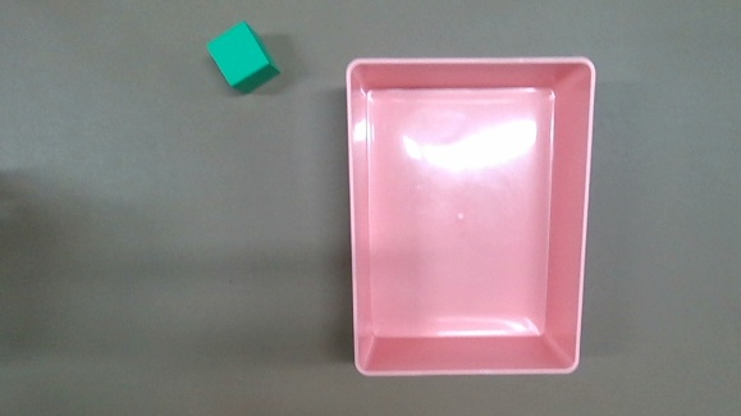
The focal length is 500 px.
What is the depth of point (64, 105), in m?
0.568
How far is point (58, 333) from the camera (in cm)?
62.5
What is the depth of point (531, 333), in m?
0.627
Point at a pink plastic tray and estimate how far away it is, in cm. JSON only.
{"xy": [470, 149], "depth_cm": 57.9}
